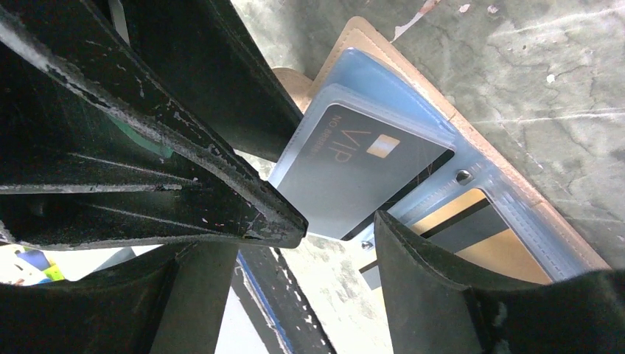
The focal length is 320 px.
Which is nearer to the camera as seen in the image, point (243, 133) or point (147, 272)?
point (147, 272)

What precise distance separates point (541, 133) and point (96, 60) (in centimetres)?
12.6

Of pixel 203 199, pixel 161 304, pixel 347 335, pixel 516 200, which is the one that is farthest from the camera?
pixel 347 335

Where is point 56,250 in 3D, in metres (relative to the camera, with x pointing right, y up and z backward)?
(-0.073, -0.021, -0.089)

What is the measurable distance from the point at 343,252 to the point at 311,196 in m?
0.071

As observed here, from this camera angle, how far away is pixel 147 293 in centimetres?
6.8

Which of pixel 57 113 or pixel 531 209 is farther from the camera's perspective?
pixel 531 209

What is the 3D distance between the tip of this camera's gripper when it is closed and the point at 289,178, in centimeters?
2.4

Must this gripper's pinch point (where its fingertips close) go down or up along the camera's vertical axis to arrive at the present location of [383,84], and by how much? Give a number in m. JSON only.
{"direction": "up", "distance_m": 0.053}

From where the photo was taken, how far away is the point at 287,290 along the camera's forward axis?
27.1 centimetres

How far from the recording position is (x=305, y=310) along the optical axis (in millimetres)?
263

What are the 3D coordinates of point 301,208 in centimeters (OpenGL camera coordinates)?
(-0.8, -1.6, -15.2)

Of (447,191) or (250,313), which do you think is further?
(250,313)

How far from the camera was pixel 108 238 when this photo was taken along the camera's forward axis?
0.092m

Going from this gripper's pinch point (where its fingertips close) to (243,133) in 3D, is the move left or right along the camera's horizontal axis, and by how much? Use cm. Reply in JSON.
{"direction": "left", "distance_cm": 2.4}

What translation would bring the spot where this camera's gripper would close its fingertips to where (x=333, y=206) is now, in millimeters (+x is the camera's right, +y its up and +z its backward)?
(13, 4, -3)

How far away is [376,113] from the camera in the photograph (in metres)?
0.111

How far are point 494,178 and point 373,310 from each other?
12.1 centimetres

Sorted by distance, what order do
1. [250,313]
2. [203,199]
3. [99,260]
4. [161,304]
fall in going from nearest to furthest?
[161,304], [203,199], [250,313], [99,260]

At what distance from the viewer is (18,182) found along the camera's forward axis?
7.5cm

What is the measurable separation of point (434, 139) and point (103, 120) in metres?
0.106

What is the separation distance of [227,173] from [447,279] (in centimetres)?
5.8

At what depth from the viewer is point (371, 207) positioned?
0.504 ft

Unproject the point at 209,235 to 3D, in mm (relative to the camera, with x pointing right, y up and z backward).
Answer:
(-34, -19, -100)

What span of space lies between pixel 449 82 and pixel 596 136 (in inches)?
1.93

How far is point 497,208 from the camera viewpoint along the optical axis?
113mm

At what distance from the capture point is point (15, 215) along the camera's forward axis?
8.3 cm
